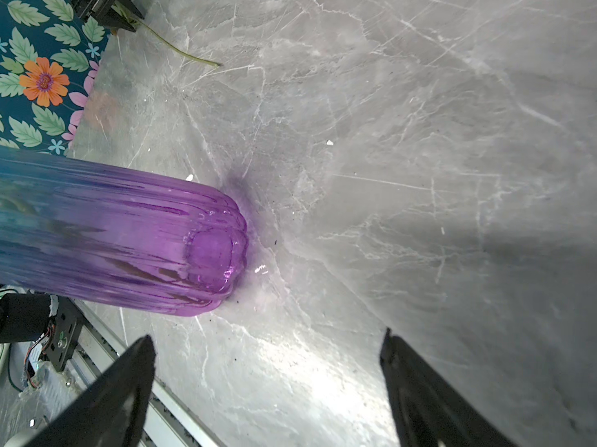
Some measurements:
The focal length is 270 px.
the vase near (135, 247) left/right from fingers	Left 3.3 in.
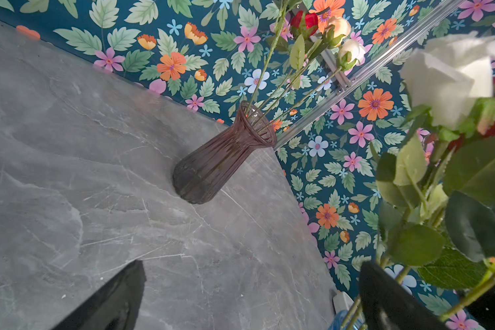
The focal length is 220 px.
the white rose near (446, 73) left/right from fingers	Right 4.4 in.
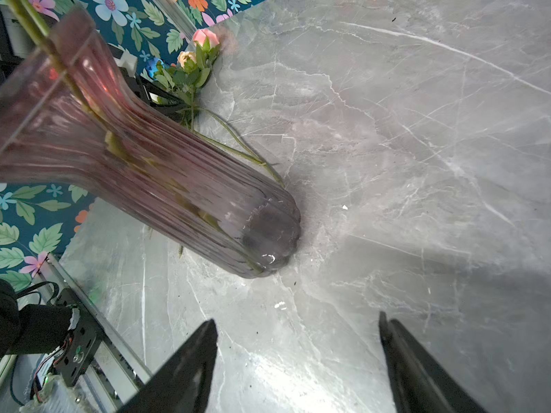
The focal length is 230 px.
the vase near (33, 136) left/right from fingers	Left 4.3 in.
